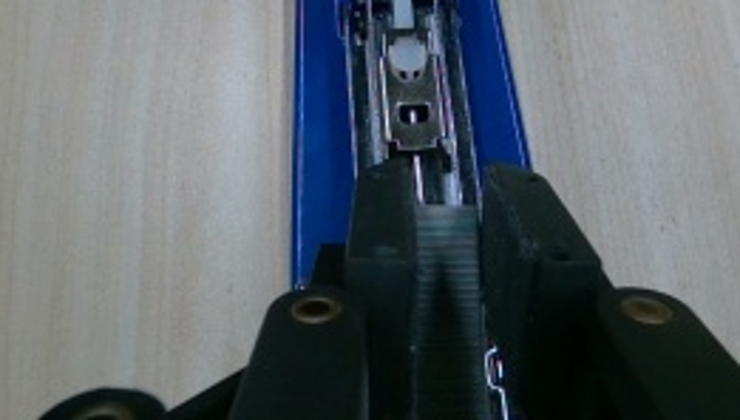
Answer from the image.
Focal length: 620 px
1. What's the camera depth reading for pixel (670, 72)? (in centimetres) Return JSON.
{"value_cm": 15}
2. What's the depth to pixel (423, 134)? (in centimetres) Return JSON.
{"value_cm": 12}
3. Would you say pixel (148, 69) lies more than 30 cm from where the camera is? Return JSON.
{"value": false}
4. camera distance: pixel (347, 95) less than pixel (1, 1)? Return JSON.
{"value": true}
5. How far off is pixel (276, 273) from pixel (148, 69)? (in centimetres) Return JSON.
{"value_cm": 6}
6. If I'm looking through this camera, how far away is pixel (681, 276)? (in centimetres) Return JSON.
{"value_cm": 14}
